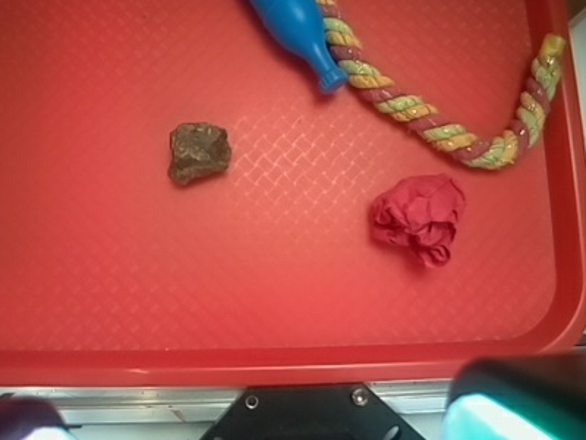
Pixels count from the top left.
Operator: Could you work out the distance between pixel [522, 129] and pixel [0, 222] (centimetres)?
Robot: ~31.8 centimeters
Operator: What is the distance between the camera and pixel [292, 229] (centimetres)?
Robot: ~28.8 centimeters
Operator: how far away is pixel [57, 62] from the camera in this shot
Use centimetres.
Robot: ~29.1 centimeters
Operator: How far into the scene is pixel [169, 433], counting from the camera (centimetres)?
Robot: ~27.4 centimeters
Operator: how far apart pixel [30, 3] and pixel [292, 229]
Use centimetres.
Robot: ~22.1 centimeters
